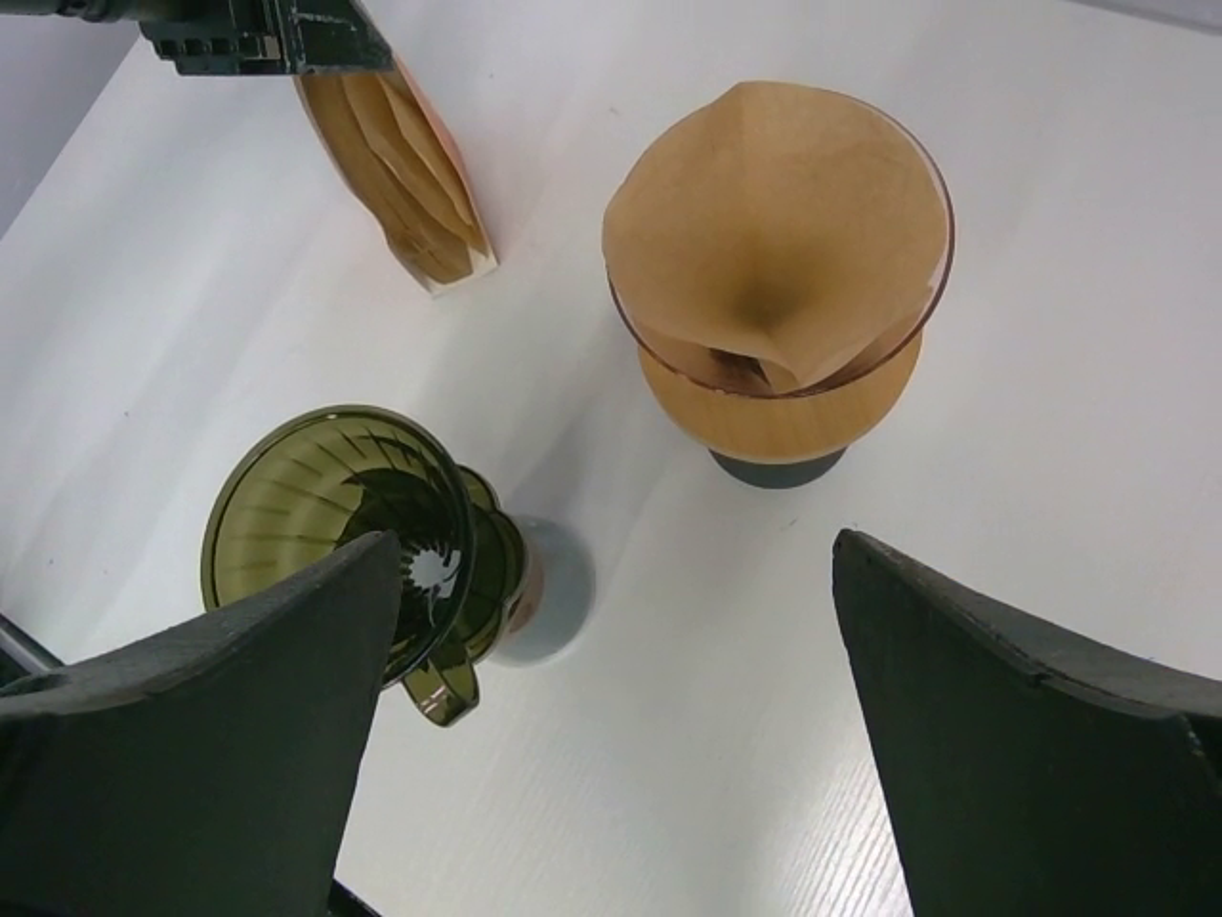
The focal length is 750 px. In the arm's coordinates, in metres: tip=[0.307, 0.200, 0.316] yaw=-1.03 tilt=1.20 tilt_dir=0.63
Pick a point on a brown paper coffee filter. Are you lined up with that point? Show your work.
Brown paper coffee filter: at (778, 230)
Going straight down, the gripper lands at: (729, 645)
Offset right in the image ≈ 0.040 m
Offset up in the image ≈ 0.146 m
Image right, in the arm's axes = (cos(yaw), sin(yaw)) = (cos(-1.03), sin(-1.03)) = (0.515, -0.857)
Image up, in the arm's axes = (-sin(yaw), cos(yaw)) = (0.857, 0.515)
Move = offset right × image right + offset up × image up = 0.040 × (0.515, -0.857) + 0.146 × (0.857, 0.515) = (0.146, 0.041) m
Target = tip + move = (0.307, 0.200) + (0.146, 0.041) = (0.453, 0.241) m
Distance to move = √(0.146² + 0.041²) = 0.152 m
Lined up (within 0.02 m)? 0.152 ≥ 0.02, so no
